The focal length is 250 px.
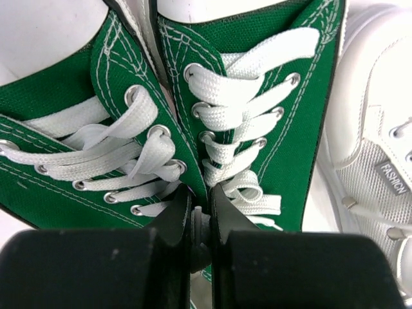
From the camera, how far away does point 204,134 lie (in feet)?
0.40

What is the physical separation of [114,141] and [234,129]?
0.06 metres

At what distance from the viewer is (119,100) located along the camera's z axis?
0.10 meters

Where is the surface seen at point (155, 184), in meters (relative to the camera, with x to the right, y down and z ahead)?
(-0.026, 0.015, 0.129)

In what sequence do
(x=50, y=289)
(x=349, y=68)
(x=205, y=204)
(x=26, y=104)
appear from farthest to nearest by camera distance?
(x=349, y=68)
(x=205, y=204)
(x=26, y=104)
(x=50, y=289)

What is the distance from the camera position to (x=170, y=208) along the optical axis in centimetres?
10.0

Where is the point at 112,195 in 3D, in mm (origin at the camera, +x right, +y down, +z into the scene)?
(-48, 20, 128)

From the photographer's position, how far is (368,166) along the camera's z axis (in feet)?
0.58

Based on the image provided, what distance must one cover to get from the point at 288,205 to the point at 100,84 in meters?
0.13

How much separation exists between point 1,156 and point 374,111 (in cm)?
20.9

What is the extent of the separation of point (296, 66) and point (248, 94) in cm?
2.8

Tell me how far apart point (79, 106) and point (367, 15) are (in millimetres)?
189

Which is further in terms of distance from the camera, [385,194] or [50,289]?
[385,194]

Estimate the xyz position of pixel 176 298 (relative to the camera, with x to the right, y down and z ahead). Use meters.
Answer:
(-0.008, 0.036, 0.064)

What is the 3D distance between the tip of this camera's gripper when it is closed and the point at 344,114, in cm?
11.2

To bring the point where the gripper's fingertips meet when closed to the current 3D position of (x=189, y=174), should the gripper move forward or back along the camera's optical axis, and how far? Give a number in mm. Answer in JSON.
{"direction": "back", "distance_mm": 25}

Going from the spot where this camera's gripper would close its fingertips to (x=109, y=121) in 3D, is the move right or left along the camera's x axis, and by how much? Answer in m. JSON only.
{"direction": "left", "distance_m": 0.040}

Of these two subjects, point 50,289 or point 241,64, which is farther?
point 241,64

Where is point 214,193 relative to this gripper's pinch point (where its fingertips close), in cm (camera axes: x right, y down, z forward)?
(0.7, 0.0, -2.9)

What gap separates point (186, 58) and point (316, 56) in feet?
0.20

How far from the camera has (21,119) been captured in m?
0.10

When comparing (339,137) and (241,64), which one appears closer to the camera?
(241,64)

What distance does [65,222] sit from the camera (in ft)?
0.45

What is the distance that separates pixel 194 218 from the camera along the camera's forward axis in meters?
0.11

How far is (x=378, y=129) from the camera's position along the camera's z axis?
0.17m

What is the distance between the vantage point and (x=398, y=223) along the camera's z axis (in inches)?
6.67

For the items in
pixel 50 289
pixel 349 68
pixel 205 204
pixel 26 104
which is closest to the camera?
pixel 50 289
